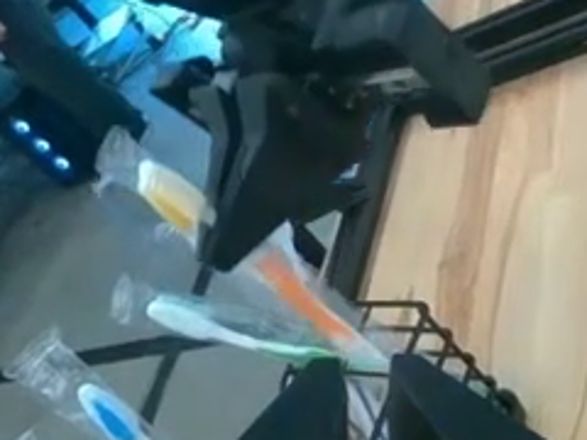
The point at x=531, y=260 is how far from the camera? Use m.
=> 0.484 metres
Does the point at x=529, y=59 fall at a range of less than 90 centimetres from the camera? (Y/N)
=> Y
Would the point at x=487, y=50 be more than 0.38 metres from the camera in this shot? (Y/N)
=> Y
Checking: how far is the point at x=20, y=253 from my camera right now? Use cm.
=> 354.8 centimetres
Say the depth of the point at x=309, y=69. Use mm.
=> 316 millimetres
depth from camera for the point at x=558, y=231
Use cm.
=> 48.8 centimetres
